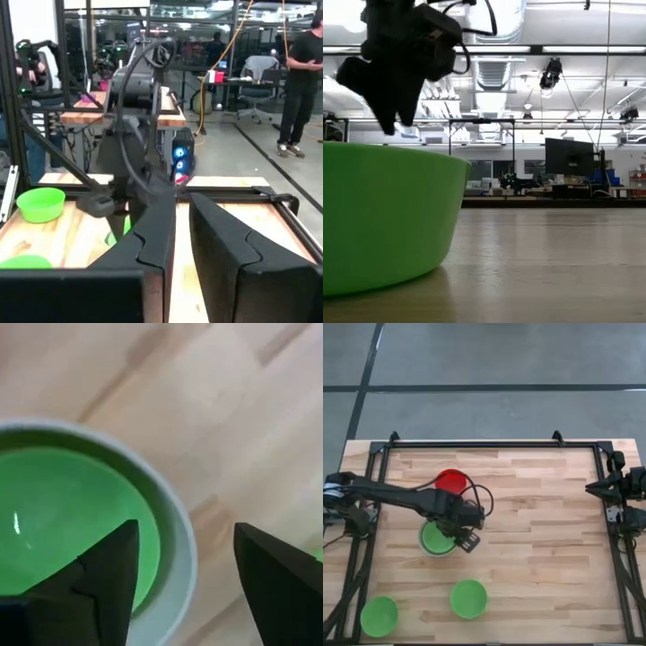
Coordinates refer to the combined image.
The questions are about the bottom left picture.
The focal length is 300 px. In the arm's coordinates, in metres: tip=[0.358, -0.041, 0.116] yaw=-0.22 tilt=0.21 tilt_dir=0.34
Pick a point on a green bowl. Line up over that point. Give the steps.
Green bowl: pixel (37, 520)
Spot straight below the gripper: (147, 473)
Gap right in the image ~ -0.075 m
Gap up in the image ~ -0.028 m
Image right, in the arm's axes = (cos(yaw), sin(yaw)) = (cos(-0.22), sin(-0.22)) = (0.976, -0.218)
Image up, in the arm's axes = (-sin(yaw), cos(yaw)) = (0.218, 0.976)
Move = gap right * image right + gap up * image up = -0.075 * (0.976, -0.218) + (-0.028) * (0.218, 0.976) = (-0.079, -0.011) m
Target = tip + move = (0.358, -0.041) + (-0.079, -0.011) = (0.279, -0.052) m
Distance to move = sqrt((-0.079)**2 + (-0.011)**2) = 0.080 m
Lined up before moving (within 0.02 m)? 0.080 >= 0.02, so no
